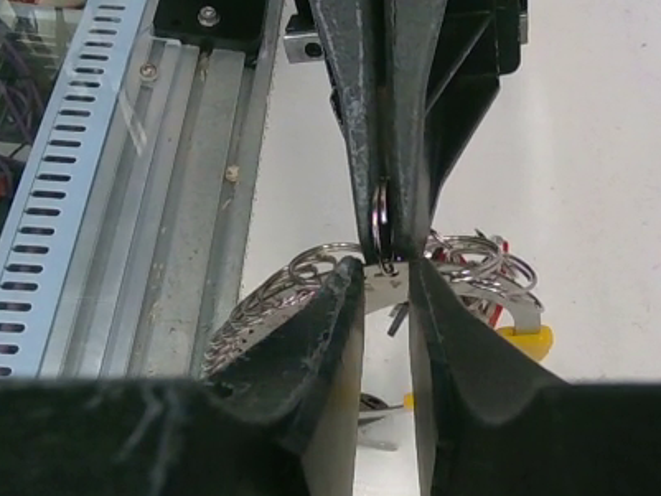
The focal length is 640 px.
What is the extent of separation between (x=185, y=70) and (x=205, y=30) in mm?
30

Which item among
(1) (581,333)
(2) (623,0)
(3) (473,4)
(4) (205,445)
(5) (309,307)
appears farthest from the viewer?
(2) (623,0)

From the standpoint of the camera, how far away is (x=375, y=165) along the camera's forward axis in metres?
0.147

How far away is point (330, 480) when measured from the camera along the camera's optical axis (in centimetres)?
8.0

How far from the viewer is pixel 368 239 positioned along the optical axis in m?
0.149

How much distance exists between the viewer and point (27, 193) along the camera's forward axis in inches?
14.63

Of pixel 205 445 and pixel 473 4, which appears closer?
pixel 205 445

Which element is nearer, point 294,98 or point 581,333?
point 581,333

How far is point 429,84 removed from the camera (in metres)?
0.160

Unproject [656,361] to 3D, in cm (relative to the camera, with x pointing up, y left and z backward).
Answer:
(-6.5, -18.5, -35.2)

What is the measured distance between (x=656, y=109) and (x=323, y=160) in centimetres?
24.4

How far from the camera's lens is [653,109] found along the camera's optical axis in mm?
431

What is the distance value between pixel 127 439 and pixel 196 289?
1.075 ft

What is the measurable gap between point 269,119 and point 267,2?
0.097 meters

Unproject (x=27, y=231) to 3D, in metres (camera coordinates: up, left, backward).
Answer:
(0.010, 0.163, -0.363)

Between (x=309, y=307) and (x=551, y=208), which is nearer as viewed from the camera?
(x=309, y=307)

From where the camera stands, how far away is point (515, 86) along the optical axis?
42.9cm

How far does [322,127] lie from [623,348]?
0.728ft

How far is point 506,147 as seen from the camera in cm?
40.6

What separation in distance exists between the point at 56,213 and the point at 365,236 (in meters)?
0.271

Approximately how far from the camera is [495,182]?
1.295 feet

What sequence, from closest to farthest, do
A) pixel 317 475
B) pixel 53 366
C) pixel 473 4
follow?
pixel 317 475, pixel 473 4, pixel 53 366

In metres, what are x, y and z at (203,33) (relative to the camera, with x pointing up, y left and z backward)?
(0.140, 0.083, -0.418)
